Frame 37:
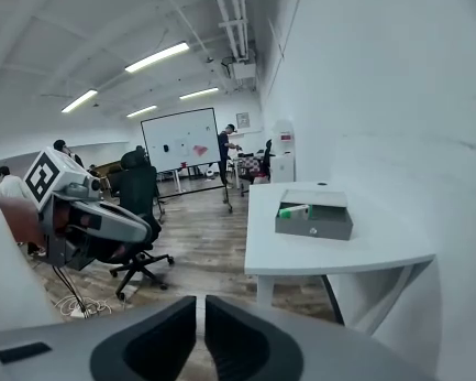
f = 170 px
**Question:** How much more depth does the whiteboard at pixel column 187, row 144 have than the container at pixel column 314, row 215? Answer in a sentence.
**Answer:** The whiteboard at pixel column 187, row 144 is 2.02 m farther back.

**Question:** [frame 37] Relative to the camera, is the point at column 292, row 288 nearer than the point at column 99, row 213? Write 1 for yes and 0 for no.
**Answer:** 0

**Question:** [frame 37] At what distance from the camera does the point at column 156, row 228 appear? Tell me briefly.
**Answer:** Roughly 1.30 m.

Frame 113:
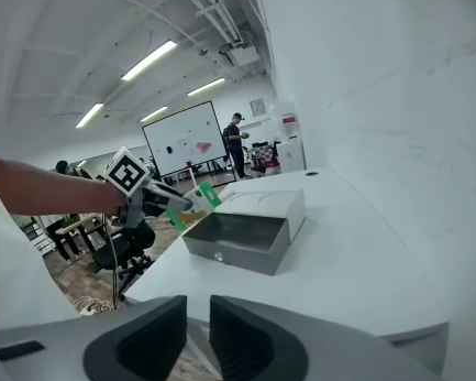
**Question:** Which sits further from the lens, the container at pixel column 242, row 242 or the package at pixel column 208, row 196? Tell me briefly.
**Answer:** Probably the package.

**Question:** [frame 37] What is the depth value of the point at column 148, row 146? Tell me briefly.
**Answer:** Maybe 2.41 m.

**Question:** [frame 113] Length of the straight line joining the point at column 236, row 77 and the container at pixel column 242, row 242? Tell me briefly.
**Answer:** My estimate is 5.83 m.

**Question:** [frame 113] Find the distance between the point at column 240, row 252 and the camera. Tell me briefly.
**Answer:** Somewhere near 0.31 m.

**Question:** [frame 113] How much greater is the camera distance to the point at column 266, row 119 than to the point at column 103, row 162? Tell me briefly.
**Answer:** Close to 1.36 m.

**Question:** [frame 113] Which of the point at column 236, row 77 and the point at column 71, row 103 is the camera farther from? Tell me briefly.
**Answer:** The point at column 236, row 77, it's more distant.

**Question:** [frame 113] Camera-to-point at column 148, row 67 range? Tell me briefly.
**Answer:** Roughly 3.28 m.

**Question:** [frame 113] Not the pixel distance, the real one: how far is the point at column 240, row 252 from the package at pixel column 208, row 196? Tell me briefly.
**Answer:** Just about 0.15 m.

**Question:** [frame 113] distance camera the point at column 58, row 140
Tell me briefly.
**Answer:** Its depth is about 2.80 m.

